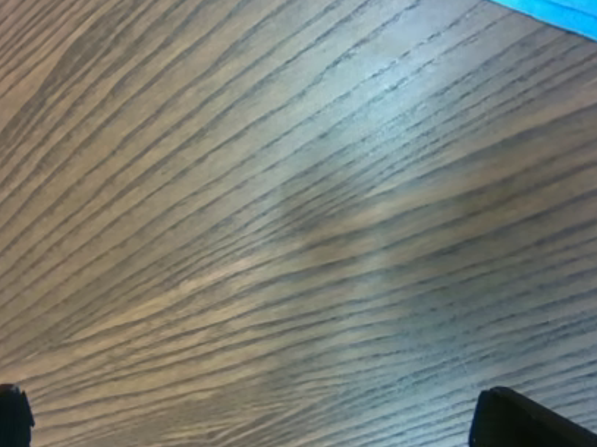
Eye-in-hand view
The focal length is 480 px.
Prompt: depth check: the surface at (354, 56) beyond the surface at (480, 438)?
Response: yep

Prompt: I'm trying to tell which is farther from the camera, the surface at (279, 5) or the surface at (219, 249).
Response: surface at (219, 249)

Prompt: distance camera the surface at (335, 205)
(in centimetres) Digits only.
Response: 19.2

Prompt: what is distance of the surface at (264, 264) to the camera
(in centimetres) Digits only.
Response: 20.5

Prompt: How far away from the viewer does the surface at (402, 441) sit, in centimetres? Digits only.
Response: 20.5

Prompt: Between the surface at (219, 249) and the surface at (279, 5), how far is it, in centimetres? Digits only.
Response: 10.2

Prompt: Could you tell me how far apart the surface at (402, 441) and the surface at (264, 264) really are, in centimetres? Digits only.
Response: 9.6

